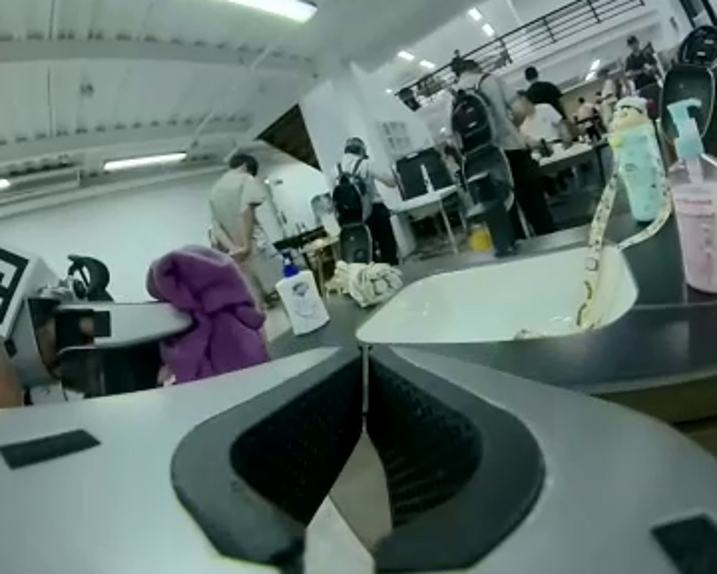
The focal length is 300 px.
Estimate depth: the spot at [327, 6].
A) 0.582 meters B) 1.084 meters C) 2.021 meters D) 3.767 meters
C
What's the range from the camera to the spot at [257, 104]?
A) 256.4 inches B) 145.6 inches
B
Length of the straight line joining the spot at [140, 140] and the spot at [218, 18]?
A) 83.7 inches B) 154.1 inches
A
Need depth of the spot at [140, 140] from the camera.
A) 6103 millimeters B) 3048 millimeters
B
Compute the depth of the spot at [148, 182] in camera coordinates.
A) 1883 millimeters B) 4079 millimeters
B
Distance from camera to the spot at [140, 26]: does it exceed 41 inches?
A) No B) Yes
B
